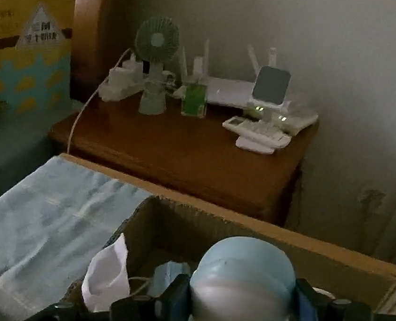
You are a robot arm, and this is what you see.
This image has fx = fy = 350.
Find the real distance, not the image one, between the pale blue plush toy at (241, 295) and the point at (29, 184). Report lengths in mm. 402mm
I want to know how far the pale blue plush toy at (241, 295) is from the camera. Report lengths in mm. 114mm
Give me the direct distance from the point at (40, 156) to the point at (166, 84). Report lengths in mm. 313mm
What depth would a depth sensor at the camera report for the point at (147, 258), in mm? 317mm
